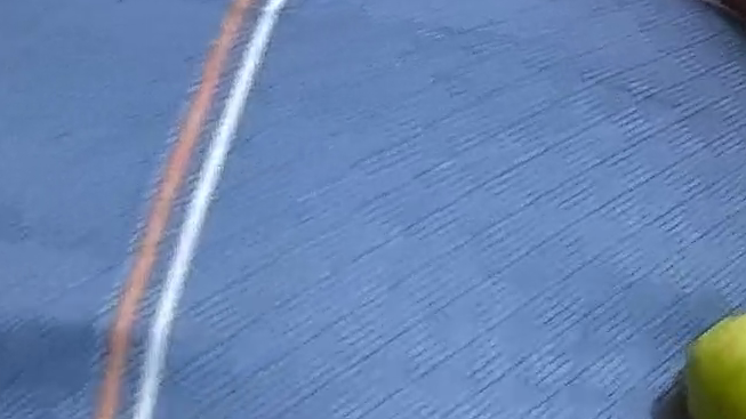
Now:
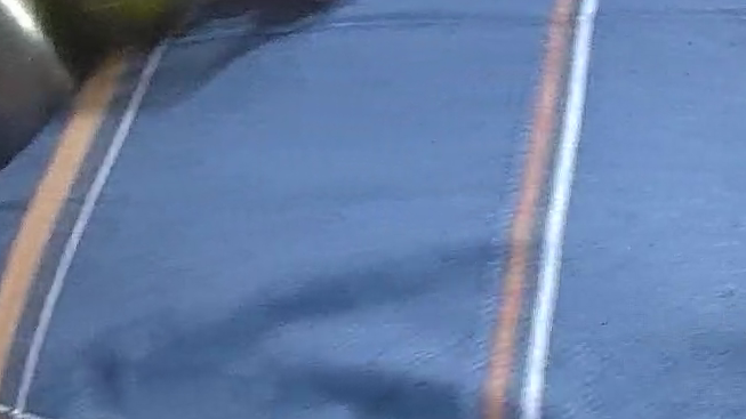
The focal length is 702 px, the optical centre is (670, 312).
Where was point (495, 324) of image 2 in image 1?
out of view
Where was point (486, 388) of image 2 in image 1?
out of view
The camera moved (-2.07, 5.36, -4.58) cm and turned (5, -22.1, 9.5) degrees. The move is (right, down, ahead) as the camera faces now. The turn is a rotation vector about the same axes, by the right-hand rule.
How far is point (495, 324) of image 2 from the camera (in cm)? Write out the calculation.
Same point in image 1: out of view, so can't triangulate
Estimated depth ≈ 19.3 cm
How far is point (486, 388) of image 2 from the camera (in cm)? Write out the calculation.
Same point in image 1: out of view, so can't triangulate
Estimated depth ≈ 18.4 cm
